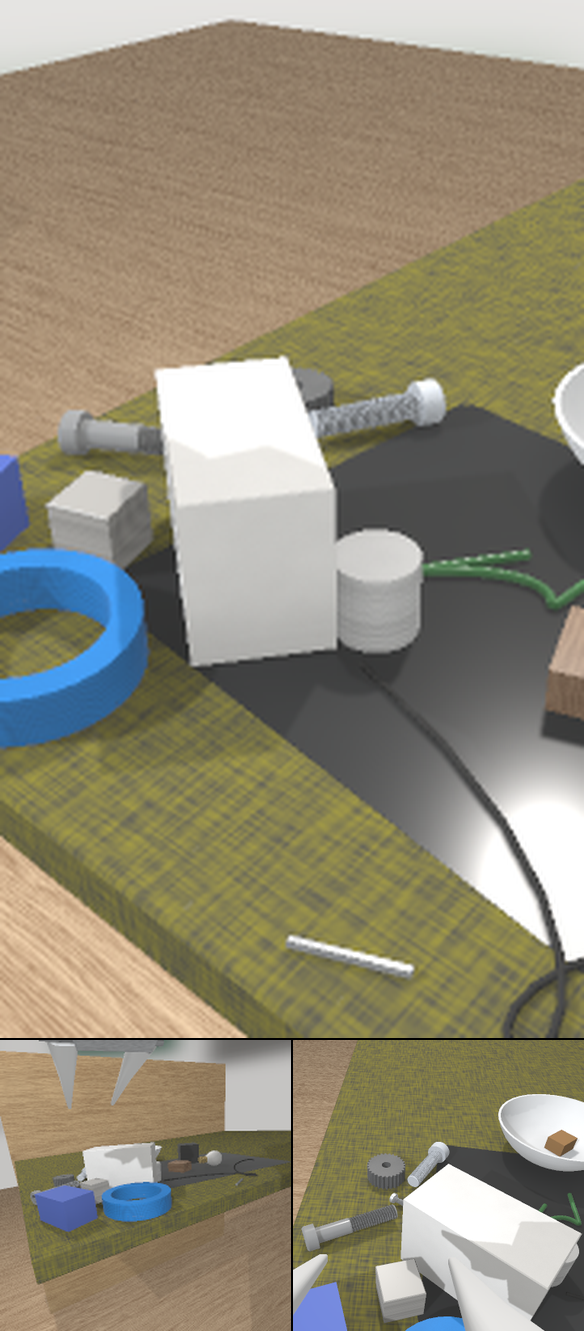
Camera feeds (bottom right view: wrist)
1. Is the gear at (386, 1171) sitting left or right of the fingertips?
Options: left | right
left
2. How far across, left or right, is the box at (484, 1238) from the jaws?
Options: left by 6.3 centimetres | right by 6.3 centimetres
right by 6.3 centimetres
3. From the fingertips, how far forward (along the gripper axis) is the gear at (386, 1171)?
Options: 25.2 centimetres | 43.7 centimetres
25.2 centimetres
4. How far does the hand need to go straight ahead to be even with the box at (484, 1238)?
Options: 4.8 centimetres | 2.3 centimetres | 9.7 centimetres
9.7 centimetres
